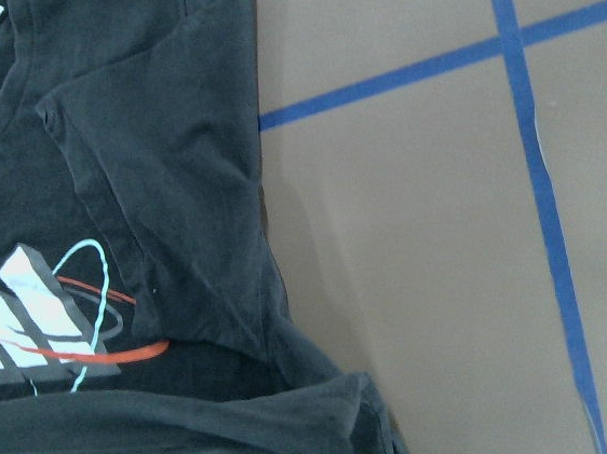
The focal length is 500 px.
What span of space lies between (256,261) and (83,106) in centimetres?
15.7

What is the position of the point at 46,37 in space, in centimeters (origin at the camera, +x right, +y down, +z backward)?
(-17.6, -13.1, -34.0)

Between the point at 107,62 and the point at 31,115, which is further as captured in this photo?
the point at 31,115

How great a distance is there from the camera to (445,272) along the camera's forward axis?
294 mm

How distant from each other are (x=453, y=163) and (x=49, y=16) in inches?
11.16

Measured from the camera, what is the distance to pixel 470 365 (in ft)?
0.983

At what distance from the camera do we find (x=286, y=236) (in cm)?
32.2

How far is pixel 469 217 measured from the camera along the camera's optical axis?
283mm

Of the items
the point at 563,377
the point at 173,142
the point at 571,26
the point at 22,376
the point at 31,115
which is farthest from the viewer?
the point at 22,376

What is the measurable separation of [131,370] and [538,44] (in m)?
0.340

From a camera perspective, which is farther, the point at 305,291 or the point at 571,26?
the point at 305,291

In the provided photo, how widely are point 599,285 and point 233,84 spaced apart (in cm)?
23.5

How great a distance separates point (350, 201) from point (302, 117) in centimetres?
5.9

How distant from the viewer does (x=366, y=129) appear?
0.292m

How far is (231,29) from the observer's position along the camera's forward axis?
11.54 inches

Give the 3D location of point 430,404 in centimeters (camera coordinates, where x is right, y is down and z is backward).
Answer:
(7.9, 11.1, -31.2)

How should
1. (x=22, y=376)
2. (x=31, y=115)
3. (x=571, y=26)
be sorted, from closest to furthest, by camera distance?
(x=571, y=26), (x=31, y=115), (x=22, y=376)

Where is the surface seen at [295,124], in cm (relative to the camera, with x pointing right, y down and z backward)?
(-0.5, -6.3, -30.6)

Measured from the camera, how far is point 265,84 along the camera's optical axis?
1.008ft

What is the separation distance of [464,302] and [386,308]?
47 mm

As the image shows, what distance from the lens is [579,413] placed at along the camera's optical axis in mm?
285

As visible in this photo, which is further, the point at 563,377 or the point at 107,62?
the point at 107,62

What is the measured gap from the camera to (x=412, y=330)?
307 millimetres
